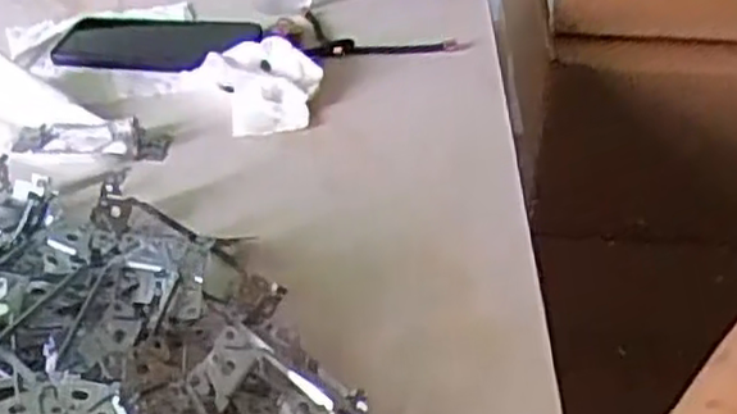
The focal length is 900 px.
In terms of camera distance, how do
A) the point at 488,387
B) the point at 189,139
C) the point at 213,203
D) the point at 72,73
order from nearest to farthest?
the point at 488,387 < the point at 213,203 < the point at 189,139 < the point at 72,73

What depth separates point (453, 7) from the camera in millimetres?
826

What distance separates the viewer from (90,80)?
68.4cm

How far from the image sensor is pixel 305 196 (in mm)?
568

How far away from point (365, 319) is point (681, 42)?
55.7 centimetres

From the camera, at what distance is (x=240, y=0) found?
795 millimetres

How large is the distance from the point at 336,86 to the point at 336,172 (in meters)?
0.082

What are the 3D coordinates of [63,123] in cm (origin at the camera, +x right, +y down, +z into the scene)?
(-21.0, -5.7, 60.1)

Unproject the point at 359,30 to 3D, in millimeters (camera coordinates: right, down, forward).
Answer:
(-9, -155, 800)

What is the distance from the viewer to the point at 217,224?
21.05 inches

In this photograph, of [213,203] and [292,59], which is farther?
[292,59]

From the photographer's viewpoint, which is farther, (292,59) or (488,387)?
(292,59)

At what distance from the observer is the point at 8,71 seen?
0.611 meters

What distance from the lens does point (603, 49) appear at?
89.0cm

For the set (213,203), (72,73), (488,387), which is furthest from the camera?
(72,73)

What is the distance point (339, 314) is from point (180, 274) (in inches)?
4.05

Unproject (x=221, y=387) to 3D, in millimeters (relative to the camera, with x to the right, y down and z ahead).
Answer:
(-62, 76, 375)

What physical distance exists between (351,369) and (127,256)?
0.120 meters

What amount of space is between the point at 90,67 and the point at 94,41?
4.3 centimetres

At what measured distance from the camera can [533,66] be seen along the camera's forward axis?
3.519 feet

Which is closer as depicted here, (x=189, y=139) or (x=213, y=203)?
(x=213, y=203)

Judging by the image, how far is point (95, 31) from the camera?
735 mm

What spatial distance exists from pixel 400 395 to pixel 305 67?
29.8 centimetres
